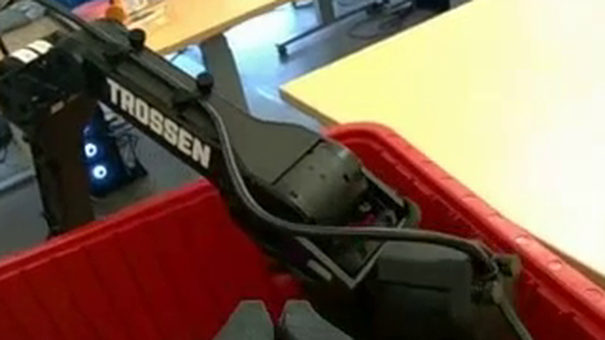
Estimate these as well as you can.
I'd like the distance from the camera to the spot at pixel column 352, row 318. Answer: 38.4 cm
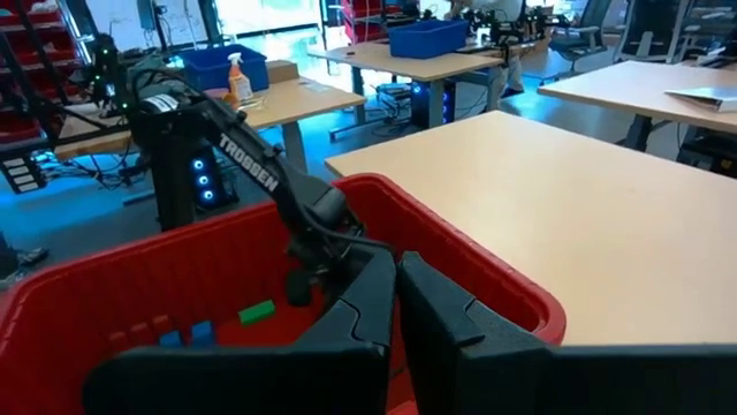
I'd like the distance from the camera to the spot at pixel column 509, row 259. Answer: 71.0 cm
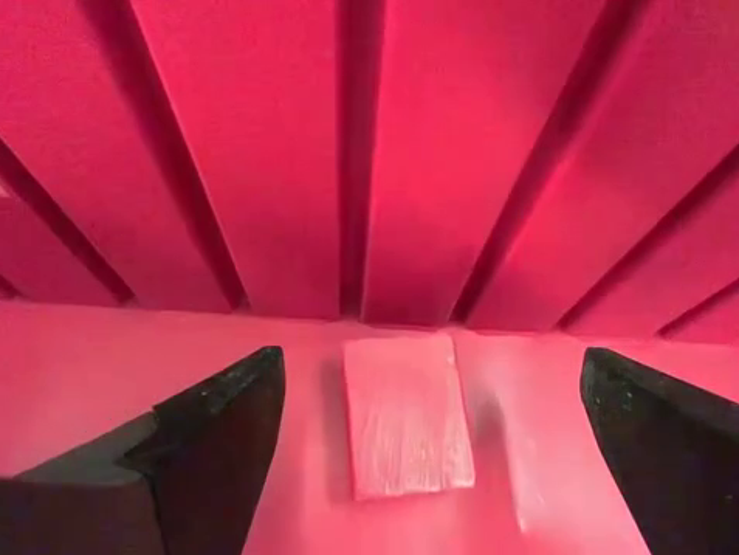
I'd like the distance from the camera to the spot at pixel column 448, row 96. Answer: 7.4 cm
